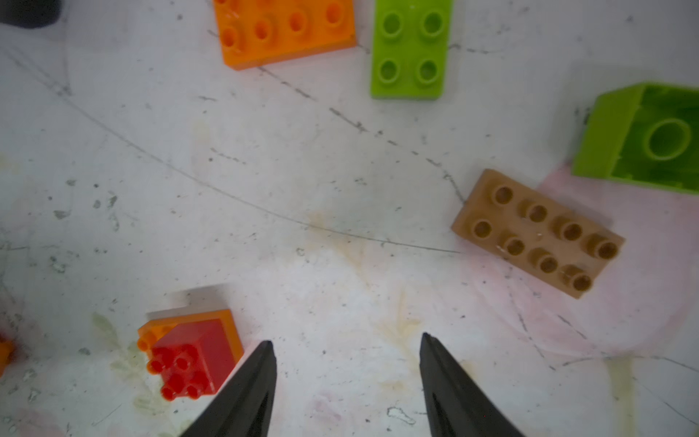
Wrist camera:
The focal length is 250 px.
(1) Can u tell how long the brown brick is
(Unit: cm) No need to be exact.
Solution: 7cm
(2) If I'm looking through this camera, how far away is the brown brick (cm)? No need to be exact.
Solution: 11cm
